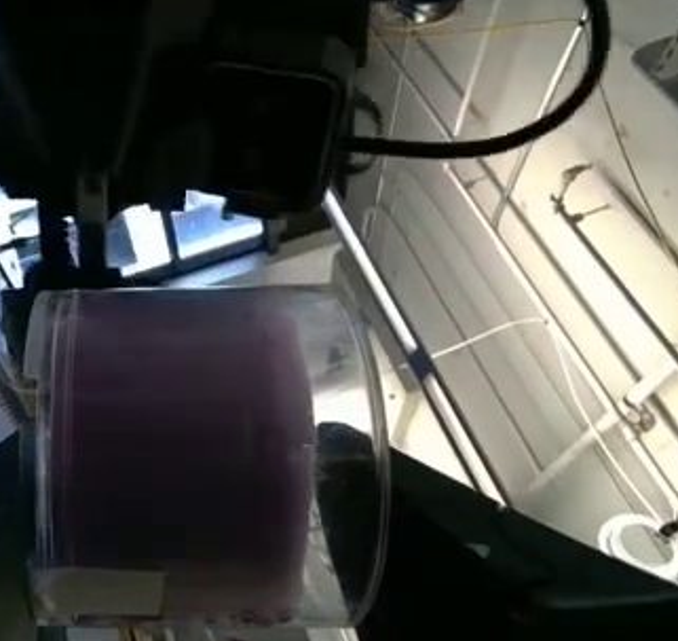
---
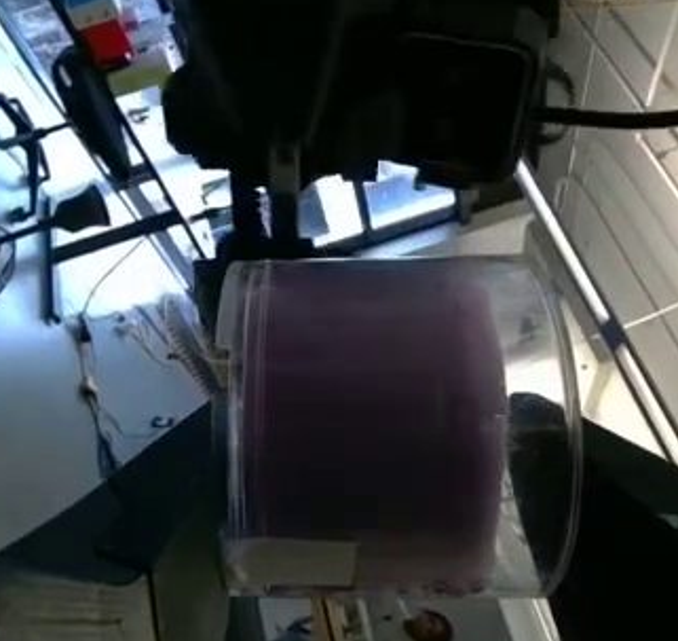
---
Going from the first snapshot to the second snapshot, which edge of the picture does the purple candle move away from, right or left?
Left

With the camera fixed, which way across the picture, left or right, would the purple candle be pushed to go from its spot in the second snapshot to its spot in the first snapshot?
Left

